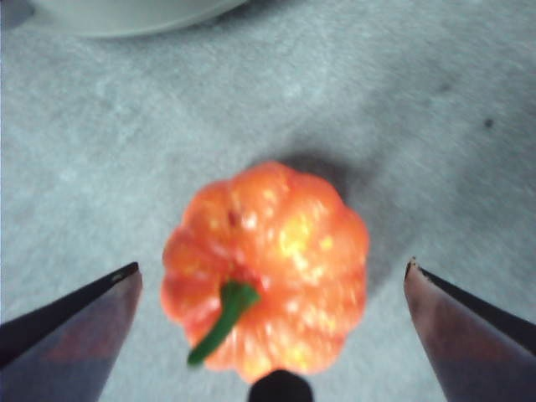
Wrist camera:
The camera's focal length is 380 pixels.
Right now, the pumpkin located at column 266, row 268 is 4 millimeters from the gripper tips.
